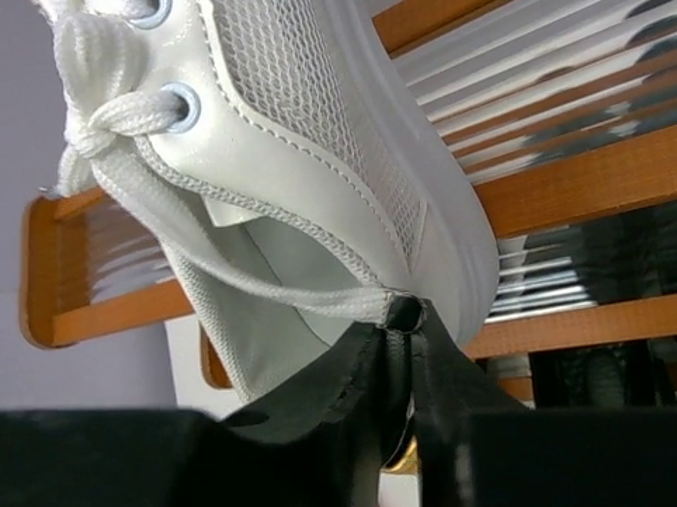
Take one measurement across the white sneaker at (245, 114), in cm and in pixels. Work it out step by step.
Actual size ≈ 8.7 cm
Opposite edges: (61, 168), (394, 71)
Apparent size = √((394 - 61)² + (168 - 71)²) = 347 px
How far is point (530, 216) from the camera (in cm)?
17.9
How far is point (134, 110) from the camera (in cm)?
11.7
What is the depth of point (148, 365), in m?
0.802
